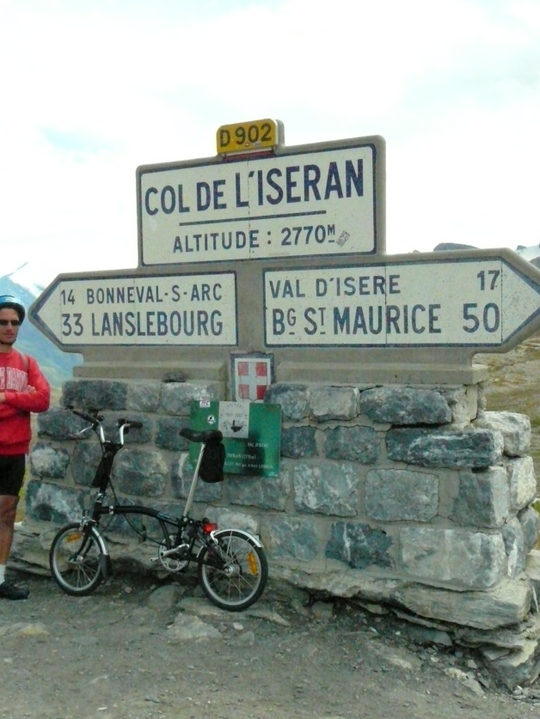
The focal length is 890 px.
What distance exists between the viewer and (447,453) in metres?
5.30

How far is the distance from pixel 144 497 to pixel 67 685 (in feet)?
6.01

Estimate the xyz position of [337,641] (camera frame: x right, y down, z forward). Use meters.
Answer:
(0.42, 1.75, 5.42)

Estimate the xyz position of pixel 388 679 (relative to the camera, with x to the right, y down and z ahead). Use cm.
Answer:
(68, 183, 501)

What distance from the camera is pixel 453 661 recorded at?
17.5 ft

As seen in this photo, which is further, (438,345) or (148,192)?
(148,192)

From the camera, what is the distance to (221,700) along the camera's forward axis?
4.59 meters

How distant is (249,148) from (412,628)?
3366 mm

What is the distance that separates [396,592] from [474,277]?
2.00 m

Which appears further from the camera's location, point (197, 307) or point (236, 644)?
point (197, 307)

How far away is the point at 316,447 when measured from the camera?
5785mm

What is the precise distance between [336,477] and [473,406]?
0.97 m

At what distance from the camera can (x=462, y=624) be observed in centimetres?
530

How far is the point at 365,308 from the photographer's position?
18.8ft

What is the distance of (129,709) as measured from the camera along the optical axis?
14.6 ft

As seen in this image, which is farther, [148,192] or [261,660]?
[148,192]

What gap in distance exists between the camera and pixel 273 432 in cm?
593

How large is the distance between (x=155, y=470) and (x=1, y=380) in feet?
4.18

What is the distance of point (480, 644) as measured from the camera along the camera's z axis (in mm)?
5321

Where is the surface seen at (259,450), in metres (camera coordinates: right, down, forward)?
(-0.07, 0.62, 5.97)

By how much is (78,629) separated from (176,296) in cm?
240
